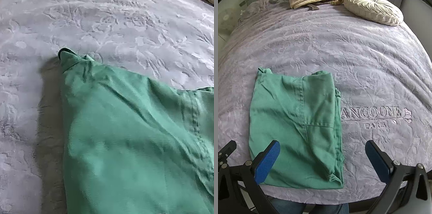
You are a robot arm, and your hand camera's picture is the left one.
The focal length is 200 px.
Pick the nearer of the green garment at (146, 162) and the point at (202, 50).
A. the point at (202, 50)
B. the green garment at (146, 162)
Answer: B. the green garment at (146, 162)
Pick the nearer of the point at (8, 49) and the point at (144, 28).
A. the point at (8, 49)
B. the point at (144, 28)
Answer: A. the point at (8, 49)
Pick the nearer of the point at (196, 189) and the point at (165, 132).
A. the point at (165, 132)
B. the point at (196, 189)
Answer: B. the point at (196, 189)
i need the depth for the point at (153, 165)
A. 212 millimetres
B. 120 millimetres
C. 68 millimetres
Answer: A. 212 millimetres
